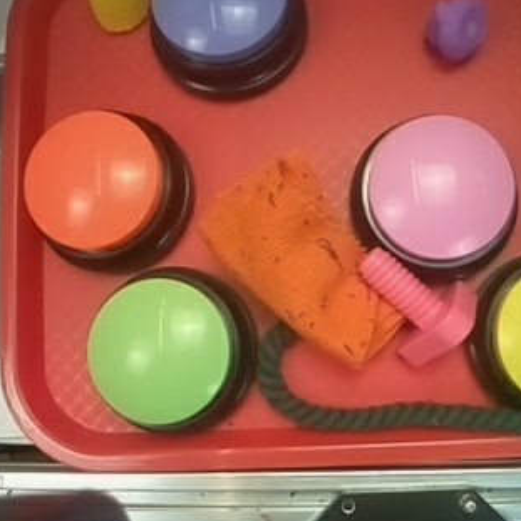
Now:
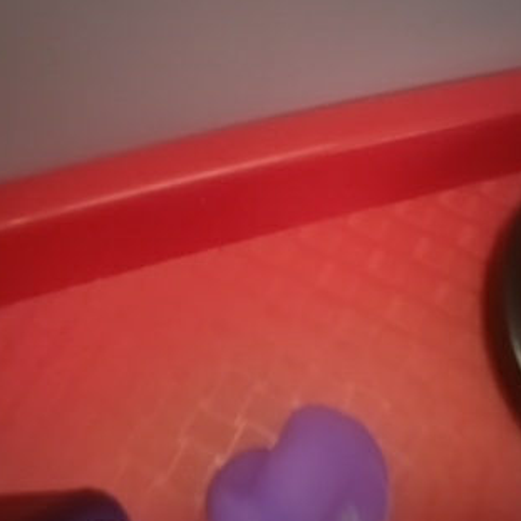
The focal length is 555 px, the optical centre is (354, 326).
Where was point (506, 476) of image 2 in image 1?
out of view
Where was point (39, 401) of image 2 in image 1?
out of view
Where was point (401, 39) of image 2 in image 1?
out of view
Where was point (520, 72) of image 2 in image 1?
out of view
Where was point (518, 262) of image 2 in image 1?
out of view
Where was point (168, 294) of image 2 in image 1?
out of view
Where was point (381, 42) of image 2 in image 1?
out of view
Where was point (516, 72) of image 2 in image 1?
out of view
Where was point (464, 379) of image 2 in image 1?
out of view
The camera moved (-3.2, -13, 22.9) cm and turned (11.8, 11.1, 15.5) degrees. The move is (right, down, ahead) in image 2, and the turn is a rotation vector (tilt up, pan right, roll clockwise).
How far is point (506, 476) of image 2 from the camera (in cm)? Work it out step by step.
In image 1: out of view, so can't triangulate
Estimated depth ≈ 11.5 cm
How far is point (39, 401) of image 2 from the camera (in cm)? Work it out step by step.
In image 1: out of view, so can't triangulate
Estimated depth ≈ 10.7 cm
